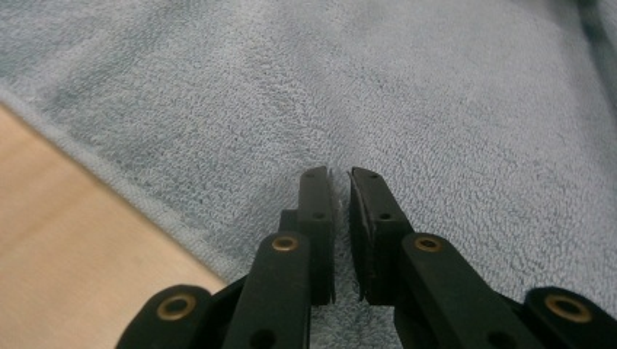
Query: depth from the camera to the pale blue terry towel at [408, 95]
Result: Approx. 16.7 cm
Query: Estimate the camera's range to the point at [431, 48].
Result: Approx. 18.6 cm
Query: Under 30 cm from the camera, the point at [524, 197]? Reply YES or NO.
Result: YES
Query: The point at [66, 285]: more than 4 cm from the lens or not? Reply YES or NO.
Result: YES
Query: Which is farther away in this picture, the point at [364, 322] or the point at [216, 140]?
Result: The point at [216, 140]
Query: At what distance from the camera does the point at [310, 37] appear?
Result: Approx. 17.6 cm
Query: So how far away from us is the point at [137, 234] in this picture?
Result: Approx. 9.3 cm
